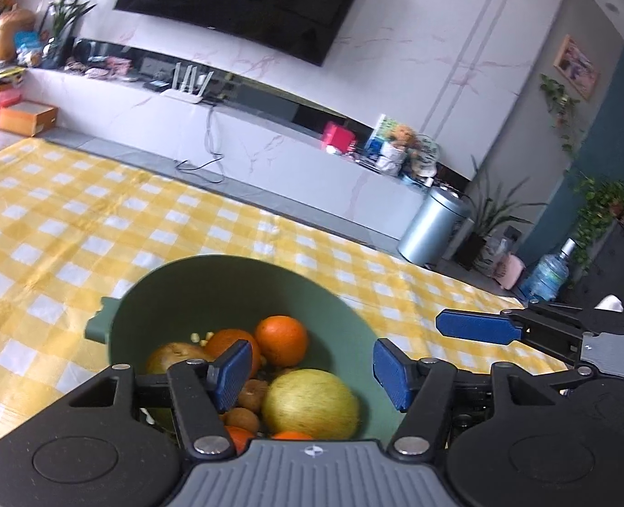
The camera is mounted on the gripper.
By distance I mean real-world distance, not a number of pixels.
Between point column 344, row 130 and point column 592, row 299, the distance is 256 centimetres.
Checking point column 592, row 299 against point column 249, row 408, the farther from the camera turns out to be point column 592, row 299.
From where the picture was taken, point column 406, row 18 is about 149 centimetres away.
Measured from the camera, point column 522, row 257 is 236 centimetres away.
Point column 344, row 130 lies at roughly 175 centimetres from the camera.
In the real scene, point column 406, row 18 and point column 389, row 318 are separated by 177 centimetres, point to point.
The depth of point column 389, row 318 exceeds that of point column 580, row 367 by 33 centimetres.
